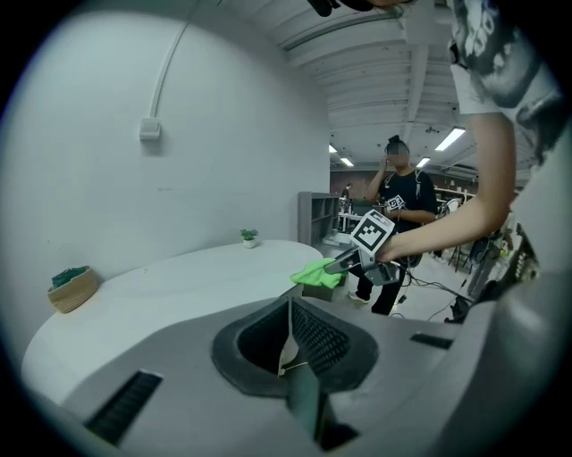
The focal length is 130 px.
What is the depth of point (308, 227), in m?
1.280
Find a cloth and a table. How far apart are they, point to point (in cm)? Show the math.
Cloth: at (316, 272), depth ≈ 36.8 cm
Table: at (178, 277), depth ≈ 38.9 cm
Offset across the image ≈ 47.4 cm
Depth offset = 38.9 - 36.8 = 2.1 cm
Distance = √(offset across the image² + depth offset²) = √(47.4² + 2.1²) = 47.4 cm
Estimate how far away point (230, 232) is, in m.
0.769
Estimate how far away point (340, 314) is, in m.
0.074
